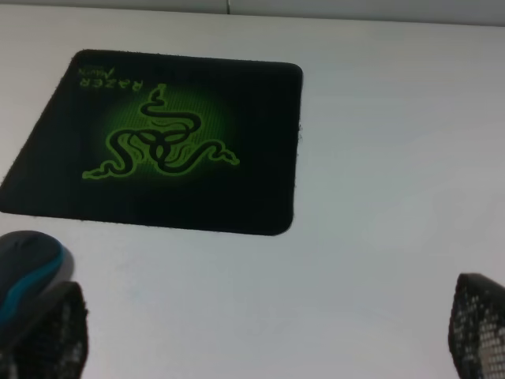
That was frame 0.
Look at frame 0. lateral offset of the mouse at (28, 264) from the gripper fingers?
Left by 0.170 metres
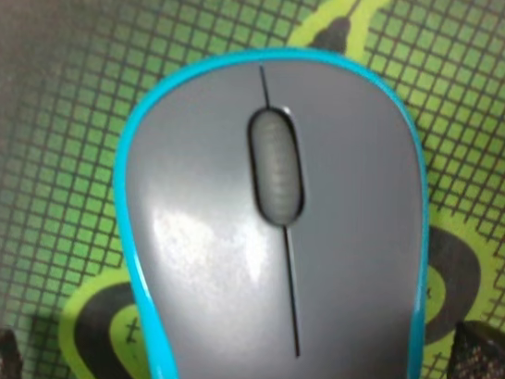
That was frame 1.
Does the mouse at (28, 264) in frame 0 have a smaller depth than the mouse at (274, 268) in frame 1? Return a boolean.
False
